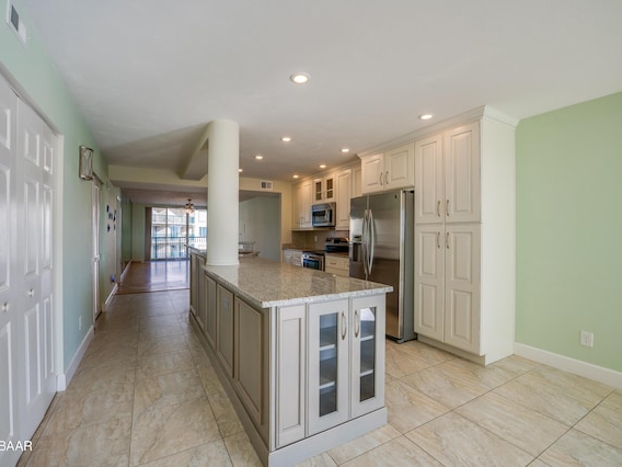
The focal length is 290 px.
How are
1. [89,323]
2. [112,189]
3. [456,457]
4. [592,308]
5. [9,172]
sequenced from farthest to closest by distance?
[112,189], [89,323], [592,308], [456,457], [9,172]

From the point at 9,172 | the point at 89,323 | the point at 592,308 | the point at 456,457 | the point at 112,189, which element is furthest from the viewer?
the point at 112,189

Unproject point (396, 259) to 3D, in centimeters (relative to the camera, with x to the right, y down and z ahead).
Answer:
(100, 30, 343)

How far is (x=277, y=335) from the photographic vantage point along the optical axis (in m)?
1.52

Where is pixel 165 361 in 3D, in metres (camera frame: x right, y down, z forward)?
(-1.45, 1.27, 2.75)

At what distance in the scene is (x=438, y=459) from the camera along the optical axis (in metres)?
1.62

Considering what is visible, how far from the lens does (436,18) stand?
5.21 feet

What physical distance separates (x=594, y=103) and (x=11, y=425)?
467 cm

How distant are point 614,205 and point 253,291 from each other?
120 inches

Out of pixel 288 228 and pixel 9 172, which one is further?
pixel 288 228

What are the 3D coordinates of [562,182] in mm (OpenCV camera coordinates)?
(2341, -476, 2811)

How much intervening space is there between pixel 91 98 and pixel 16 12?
3.78 ft

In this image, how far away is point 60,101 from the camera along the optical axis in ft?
6.85

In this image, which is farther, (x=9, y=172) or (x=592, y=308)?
(x=592, y=308)

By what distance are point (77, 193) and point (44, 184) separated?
807 mm

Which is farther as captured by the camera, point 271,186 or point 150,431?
point 271,186

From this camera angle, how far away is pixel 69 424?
5.80ft

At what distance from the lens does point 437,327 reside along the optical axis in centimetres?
320

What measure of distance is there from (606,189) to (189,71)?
3.53m

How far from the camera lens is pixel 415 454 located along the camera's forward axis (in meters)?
1.66

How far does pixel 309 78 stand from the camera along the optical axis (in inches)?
85.2

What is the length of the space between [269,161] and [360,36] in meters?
3.12

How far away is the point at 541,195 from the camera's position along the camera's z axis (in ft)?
9.67
